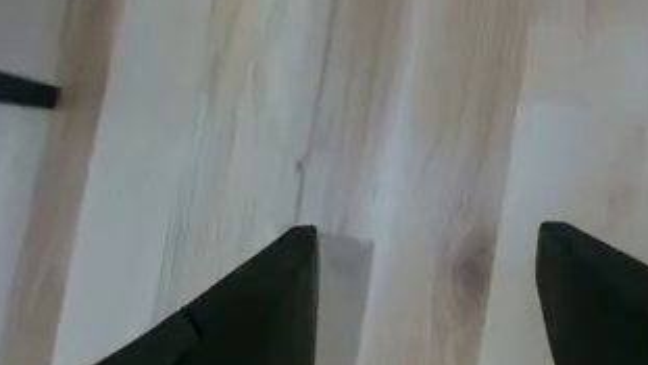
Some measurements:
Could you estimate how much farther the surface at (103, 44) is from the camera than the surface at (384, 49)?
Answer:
Approximately 4.4 cm.
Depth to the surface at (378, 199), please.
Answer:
Approximately 25.2 cm.
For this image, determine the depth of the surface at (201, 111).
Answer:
Approximately 28.0 cm.
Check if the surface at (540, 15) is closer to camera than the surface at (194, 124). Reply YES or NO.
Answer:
YES.
